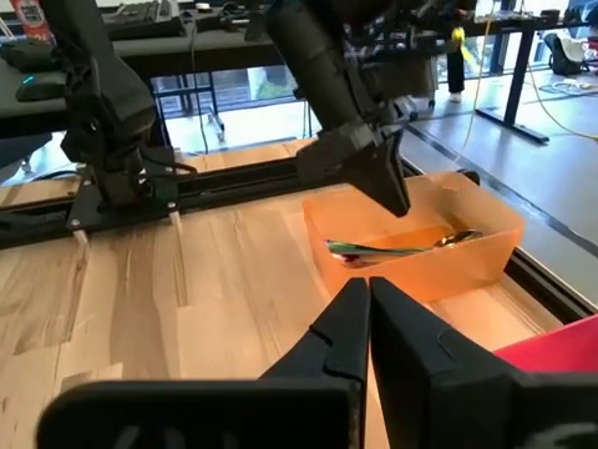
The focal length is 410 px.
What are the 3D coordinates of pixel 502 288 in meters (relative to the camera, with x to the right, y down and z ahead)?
(0.197, 0.062, 0.377)

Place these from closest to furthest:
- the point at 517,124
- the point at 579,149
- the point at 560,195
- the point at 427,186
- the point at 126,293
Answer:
1. the point at 126,293
2. the point at 427,186
3. the point at 560,195
4. the point at 579,149
5. the point at 517,124

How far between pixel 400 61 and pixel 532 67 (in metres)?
4.578

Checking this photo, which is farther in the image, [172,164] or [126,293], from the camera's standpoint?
[172,164]

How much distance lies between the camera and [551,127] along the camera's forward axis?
9.471 ft

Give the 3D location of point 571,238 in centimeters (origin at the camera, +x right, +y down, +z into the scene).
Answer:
(127.8, 6.7, 179.8)

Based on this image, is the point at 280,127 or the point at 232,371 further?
the point at 280,127

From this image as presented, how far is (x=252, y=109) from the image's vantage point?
11.651ft

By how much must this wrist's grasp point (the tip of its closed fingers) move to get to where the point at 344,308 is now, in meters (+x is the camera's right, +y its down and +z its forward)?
(-0.010, -0.002, -0.025)

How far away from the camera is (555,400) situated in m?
0.033

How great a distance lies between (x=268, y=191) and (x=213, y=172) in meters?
0.094

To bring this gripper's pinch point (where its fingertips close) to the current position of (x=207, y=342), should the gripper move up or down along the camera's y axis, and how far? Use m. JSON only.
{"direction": "down", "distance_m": 0.082}

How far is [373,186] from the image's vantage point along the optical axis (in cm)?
35.9

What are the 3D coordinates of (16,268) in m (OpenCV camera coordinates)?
(-0.304, 0.048, 0.460)

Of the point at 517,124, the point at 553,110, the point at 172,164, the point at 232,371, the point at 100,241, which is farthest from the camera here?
the point at 553,110

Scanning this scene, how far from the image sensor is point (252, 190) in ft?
1.819

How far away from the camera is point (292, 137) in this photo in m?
3.005

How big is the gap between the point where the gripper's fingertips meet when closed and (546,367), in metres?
0.233

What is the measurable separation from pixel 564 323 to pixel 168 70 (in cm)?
77.2

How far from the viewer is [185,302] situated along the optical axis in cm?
39.7

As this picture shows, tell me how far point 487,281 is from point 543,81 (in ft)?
14.305

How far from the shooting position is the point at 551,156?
2512 millimetres

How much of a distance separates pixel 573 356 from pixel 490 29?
2.442 m

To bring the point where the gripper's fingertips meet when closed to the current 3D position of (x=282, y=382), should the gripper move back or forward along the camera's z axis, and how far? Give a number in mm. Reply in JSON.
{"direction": "back", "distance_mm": 72}

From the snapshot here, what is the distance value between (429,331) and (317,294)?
324mm

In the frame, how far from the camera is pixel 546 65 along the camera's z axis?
4.024 m
